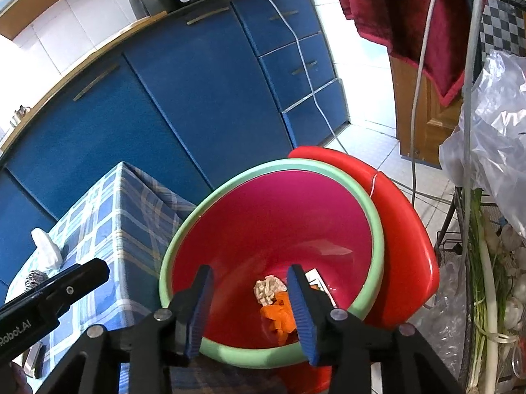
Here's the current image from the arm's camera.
If the arm must stay on the far side of the paper wad from the red lid, which side of the paper wad should it be on, left or right?
=> left
Should a rope on the red lid be pulled leftwards to centre it in the frame?
=> yes
